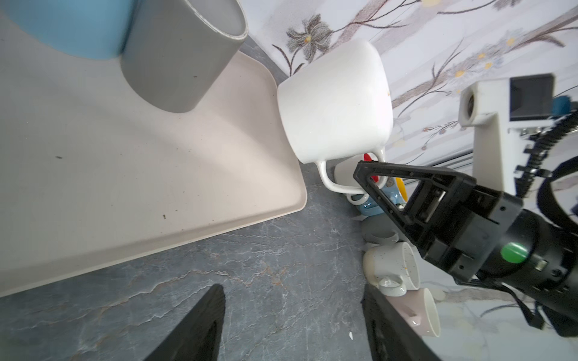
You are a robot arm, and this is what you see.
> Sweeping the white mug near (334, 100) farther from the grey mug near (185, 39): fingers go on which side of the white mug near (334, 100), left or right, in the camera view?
left
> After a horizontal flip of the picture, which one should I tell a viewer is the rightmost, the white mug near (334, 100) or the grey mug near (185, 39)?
the grey mug
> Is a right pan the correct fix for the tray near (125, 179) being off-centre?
no
